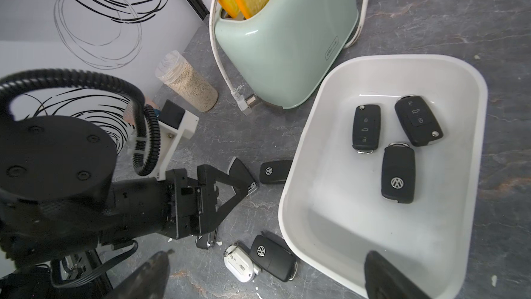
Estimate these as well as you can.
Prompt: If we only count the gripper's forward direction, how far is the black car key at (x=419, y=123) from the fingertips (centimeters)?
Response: 16.9cm ahead.

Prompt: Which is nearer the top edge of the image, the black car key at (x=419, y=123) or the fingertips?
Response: The black car key at (x=419, y=123) is nearer the top of the image than the fingertips.

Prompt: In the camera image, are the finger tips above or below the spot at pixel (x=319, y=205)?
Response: In the camera image, the finger tips are below the spot at pixel (x=319, y=205).

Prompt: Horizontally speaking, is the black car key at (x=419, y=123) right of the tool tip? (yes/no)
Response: yes

